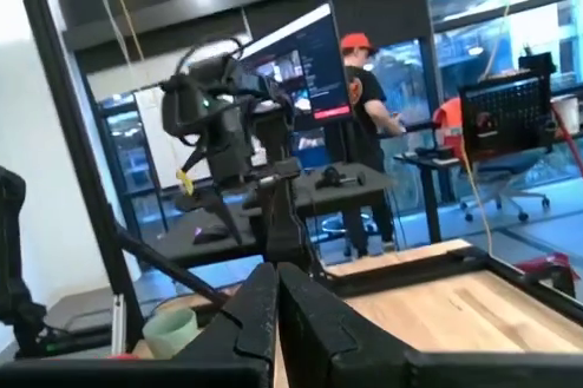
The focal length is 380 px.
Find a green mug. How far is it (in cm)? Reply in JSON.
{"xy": [170, 329], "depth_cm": 65.4}
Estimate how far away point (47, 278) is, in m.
3.638
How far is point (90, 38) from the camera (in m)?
3.292
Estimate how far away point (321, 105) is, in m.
1.114
